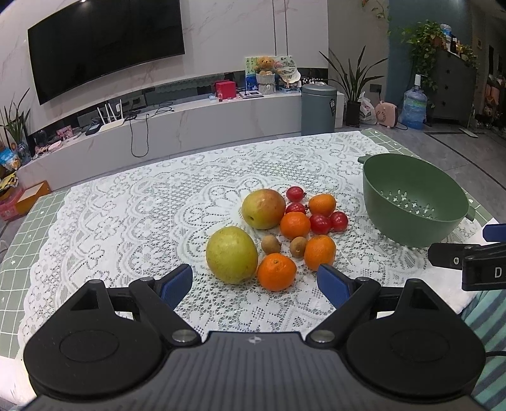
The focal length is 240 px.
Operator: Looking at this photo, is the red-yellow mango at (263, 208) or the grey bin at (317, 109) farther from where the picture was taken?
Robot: The grey bin is further.
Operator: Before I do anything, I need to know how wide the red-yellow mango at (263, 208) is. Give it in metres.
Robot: The red-yellow mango at (263, 208): about 0.066m.
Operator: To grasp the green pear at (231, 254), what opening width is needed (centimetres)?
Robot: Looks like 6.2cm.
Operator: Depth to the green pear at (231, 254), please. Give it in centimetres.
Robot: Depth: 26.9cm.
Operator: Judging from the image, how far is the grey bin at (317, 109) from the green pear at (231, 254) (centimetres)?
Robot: It's about 148.8cm.
